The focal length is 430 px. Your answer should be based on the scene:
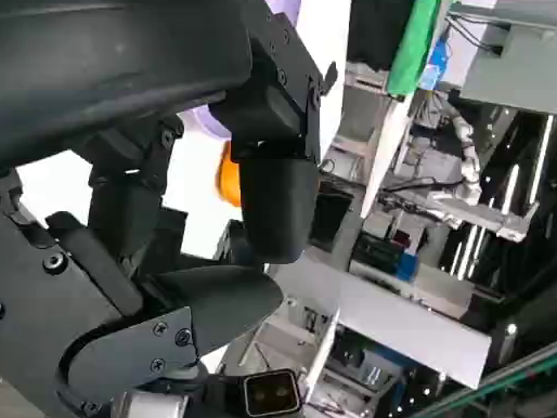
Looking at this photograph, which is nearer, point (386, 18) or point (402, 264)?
point (386, 18)

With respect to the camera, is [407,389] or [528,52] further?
[407,389]

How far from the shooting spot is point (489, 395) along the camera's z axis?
4.313m

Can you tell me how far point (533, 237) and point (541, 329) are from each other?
1.025 meters

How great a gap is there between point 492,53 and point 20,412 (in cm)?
186.3

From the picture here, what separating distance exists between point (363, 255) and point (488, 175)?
1.737 meters

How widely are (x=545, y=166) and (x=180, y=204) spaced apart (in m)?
5.065

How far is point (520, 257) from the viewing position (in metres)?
4.630

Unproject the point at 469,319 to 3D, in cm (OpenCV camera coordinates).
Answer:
(203.3, 118.7, 465.6)

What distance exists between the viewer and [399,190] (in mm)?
2807

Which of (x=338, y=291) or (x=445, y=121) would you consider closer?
(x=445, y=121)

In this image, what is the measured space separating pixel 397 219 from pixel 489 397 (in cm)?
197.4

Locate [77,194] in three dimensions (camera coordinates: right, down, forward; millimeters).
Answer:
(-124, -9, 257)

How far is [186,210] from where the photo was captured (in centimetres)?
40.4

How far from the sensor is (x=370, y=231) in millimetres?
4732

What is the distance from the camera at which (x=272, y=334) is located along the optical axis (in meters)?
2.841

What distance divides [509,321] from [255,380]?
4721 mm

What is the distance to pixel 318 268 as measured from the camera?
3.347 m

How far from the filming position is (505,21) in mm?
1329

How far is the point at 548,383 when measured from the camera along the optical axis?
12.139ft

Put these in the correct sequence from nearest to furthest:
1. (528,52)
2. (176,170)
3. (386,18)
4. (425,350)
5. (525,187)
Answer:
(176,170) → (386,18) → (528,52) → (425,350) → (525,187)

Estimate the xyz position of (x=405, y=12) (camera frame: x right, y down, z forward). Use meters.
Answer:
(0.258, -0.401, 0.861)

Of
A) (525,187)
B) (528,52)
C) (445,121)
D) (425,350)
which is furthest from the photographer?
(525,187)
